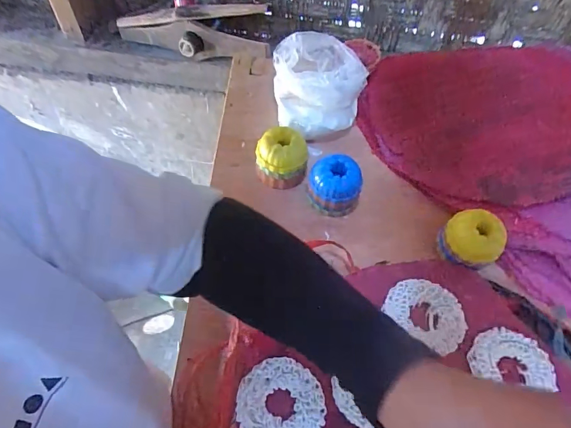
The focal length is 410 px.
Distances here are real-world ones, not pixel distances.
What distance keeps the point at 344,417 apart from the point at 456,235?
0.220 metres

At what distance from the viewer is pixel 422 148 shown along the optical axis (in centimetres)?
52.9

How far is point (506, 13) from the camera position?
0.745 m

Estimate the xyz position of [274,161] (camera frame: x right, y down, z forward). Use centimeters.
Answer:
(-1.2, -6.0, 46.4)

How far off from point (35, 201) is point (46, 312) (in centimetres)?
6.2

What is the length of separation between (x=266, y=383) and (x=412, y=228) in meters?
0.244

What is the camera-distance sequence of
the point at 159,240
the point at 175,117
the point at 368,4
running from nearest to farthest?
the point at 159,240
the point at 368,4
the point at 175,117

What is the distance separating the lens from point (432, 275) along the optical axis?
441 mm

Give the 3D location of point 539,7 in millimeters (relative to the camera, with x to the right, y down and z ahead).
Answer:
(454, -370, 729)

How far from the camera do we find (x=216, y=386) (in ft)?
1.268

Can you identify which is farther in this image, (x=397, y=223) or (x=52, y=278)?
(x=397, y=223)

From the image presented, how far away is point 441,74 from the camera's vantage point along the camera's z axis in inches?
23.47

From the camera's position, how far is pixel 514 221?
0.466m

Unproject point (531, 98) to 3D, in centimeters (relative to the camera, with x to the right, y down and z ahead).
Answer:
(34.1, -16.0, 56.5)

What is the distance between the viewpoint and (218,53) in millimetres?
762

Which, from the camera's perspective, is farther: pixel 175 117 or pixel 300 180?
pixel 175 117

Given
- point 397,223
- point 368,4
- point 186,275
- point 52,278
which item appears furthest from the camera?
point 368,4

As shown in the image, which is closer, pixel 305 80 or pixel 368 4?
pixel 305 80

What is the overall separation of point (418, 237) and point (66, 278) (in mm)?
367

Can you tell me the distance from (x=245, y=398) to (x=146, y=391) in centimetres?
9.6

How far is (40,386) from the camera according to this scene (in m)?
0.220

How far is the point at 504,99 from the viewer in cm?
56.2

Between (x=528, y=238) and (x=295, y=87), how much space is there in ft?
1.069
